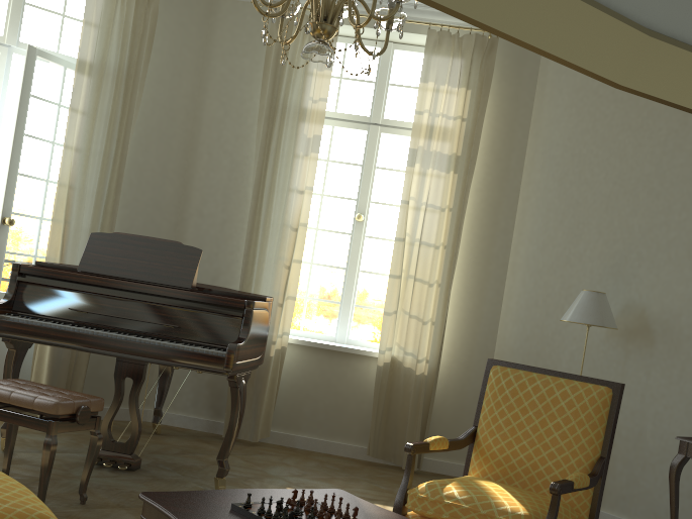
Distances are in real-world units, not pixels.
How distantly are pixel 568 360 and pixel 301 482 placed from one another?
2079 millimetres

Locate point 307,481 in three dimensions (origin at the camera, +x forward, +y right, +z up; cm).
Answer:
(596, -26, -148)

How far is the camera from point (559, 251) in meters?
6.57

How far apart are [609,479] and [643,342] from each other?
3.11ft

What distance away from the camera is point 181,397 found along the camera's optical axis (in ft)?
23.9

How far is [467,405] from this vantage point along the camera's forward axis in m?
6.93

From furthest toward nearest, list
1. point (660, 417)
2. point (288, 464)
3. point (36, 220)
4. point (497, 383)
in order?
point (36, 220) > point (288, 464) > point (660, 417) > point (497, 383)

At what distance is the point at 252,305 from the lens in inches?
205

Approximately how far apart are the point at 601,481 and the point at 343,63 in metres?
4.74

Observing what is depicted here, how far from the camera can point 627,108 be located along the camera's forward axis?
6269 mm

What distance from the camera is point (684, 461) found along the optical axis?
4.94m

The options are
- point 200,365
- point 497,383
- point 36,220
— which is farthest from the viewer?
point 36,220

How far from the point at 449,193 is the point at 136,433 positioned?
116 inches

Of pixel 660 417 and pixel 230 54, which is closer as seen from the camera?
pixel 660 417

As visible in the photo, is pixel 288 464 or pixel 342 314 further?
pixel 342 314

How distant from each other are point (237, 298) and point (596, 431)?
2459mm

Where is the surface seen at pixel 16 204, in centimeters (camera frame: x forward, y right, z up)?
(668, -241, 40)

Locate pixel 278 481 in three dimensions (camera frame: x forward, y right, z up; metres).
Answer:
(5.83, -0.44, -1.45)

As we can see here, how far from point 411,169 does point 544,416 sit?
3.33 m

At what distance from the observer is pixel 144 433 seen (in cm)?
676

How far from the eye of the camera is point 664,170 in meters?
5.95

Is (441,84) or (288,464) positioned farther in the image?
(441,84)

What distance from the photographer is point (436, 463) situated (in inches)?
273
